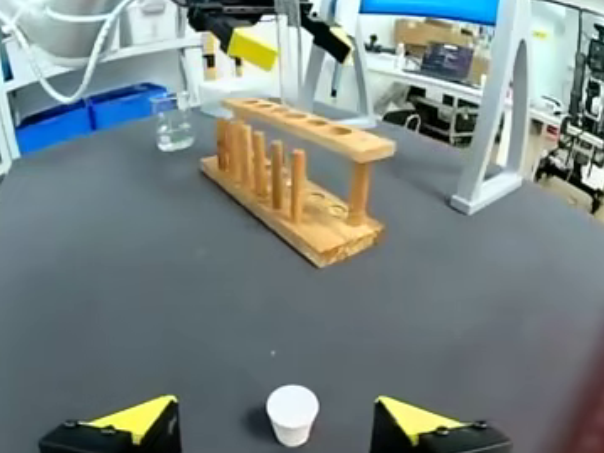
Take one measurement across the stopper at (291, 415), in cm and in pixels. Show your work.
Real size: about 2.1 cm
Endpoints: (266, 415), (317, 415)
Size in the image = 317 - 266 = 51 px
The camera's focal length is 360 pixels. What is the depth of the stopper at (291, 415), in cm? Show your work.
Depth = focal length * real size / size in the image = 360 * 2.1 / 51 = 14.8 cm
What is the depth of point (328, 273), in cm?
25.5
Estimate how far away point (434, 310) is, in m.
0.221
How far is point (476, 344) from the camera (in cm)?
19.5
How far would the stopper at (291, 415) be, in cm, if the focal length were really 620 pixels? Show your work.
Depth = focal length * real size / size in the image = 620 * 2.1 / 51 = 25.5 cm
